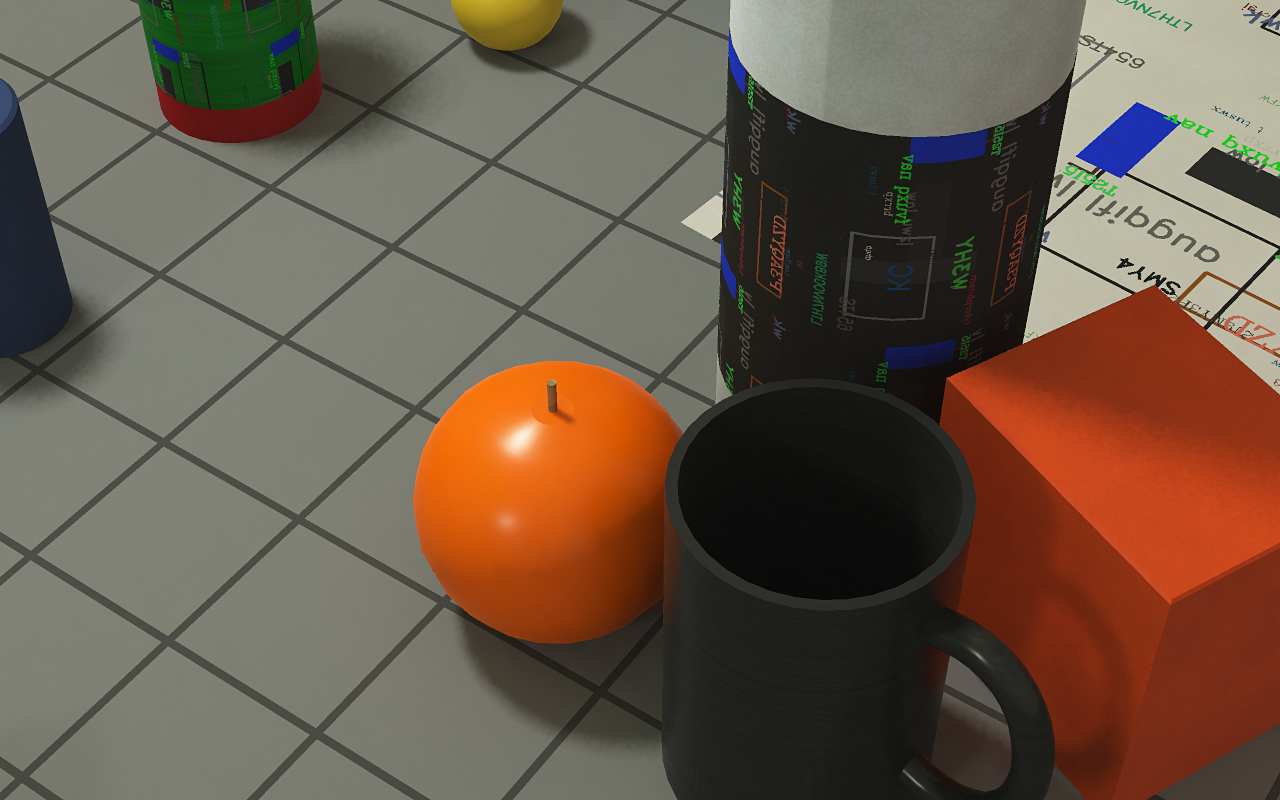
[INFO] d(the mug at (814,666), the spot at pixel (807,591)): 9.1 cm.
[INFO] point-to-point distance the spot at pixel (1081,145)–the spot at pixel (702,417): 29.5 cm.
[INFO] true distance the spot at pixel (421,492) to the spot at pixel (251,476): 9.3 cm.
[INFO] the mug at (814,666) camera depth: 46.2 cm.
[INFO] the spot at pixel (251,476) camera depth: 61.6 cm.
